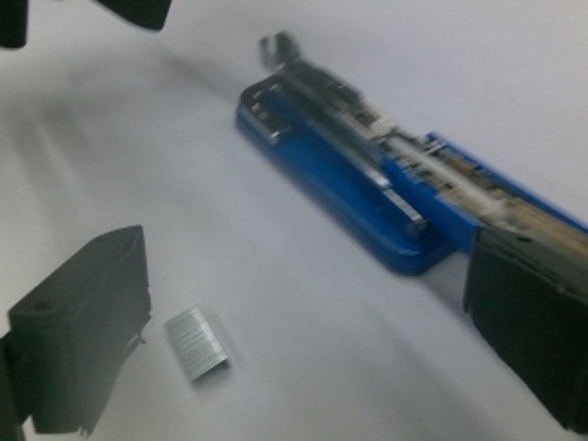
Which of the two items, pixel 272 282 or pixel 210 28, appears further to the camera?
pixel 210 28

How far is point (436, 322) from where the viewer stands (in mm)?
136

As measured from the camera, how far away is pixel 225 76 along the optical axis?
9.95 inches

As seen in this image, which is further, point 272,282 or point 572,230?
point 272,282

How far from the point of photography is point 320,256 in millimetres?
158

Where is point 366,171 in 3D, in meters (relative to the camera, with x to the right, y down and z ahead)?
(0.028, -0.019, 0.157)

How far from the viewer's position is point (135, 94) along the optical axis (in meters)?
0.248

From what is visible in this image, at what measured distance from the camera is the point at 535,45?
24.4 cm

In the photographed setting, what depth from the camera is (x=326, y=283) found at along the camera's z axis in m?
0.149

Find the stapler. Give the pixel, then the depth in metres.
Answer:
[359, 173], 0.161 metres

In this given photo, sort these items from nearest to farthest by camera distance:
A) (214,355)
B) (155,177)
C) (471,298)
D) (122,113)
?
(471,298) < (214,355) < (155,177) < (122,113)

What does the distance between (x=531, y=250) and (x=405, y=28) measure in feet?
0.780

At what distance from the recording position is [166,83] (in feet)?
0.833

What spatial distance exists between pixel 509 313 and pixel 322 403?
67mm

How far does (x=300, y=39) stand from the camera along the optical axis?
10.86 inches

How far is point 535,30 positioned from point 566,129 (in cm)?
9.9

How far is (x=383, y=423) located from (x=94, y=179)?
0.172m

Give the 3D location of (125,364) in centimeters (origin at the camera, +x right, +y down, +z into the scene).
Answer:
(-5.8, 5.0, 13.4)
